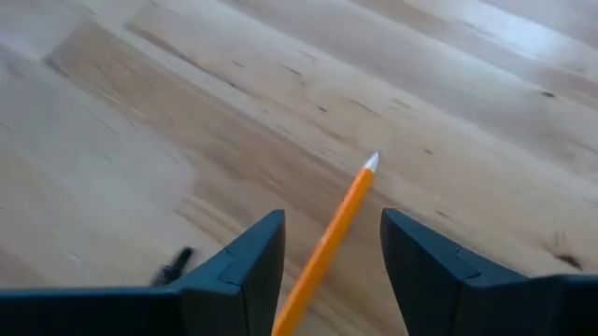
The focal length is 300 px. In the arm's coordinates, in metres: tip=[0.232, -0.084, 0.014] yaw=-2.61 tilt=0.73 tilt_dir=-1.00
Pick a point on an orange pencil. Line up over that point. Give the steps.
Orange pencil: pixel (310, 278)
Where the gripper would land: (328, 235)
Offset right in the image ~ -0.009 m
Offset up in the image ~ -0.019 m
Image right, in the arm's axes = (cos(yaw), sin(yaw)) = (cos(-2.61), sin(-2.61)) = (-0.862, -0.507)
Image up, in the arm's axes = (-sin(yaw), cos(yaw)) = (0.507, -0.862)
Move = offset right * image right + offset up * image up = -0.009 * (-0.862, -0.507) + (-0.019) * (0.507, -0.862) = (-0.002, 0.021) m
Target = tip + move = (0.232, -0.084) + (-0.002, 0.021) = (0.230, -0.063) m
Length of the move = sqrt((-0.002)**2 + 0.021**2) = 0.021 m
Lined up before moving (within 0.02 m)? 0.021 >= 0.02, so no
